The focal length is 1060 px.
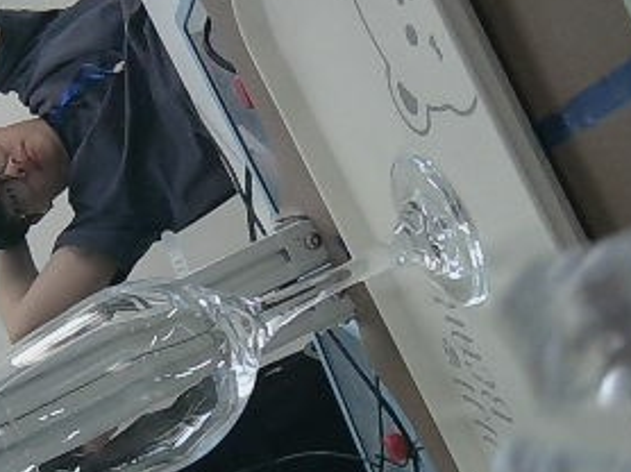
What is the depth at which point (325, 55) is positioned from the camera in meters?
0.487

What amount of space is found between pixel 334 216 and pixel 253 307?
0.129m

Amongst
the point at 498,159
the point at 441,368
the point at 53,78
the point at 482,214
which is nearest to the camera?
the point at 498,159

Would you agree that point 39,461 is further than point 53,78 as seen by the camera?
No

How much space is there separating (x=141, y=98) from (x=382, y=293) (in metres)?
1.260

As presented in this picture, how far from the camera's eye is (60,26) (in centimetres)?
183.3

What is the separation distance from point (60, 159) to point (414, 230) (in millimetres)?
1484

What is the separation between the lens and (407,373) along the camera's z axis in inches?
23.55

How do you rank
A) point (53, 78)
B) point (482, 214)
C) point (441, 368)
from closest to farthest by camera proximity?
point (482, 214) < point (441, 368) < point (53, 78)

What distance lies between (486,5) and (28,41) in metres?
1.657

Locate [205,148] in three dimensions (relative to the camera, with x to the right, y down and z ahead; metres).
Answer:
(-0.179, -0.141, 1.738)

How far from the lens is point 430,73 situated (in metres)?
0.392

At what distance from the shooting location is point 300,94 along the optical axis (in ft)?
1.786

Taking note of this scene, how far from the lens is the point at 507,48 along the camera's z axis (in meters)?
0.336

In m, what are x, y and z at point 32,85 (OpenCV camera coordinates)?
(-0.486, -0.258, 1.839)

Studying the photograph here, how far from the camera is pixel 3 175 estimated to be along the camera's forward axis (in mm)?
1817

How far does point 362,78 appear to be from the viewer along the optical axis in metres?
0.458

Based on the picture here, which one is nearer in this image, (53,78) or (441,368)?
(441,368)

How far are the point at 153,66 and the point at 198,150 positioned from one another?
0.496 feet

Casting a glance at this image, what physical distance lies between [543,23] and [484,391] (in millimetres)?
222

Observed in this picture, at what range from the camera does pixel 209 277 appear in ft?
1.987

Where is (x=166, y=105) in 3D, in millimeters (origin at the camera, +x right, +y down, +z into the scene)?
(-239, -208, 1720)
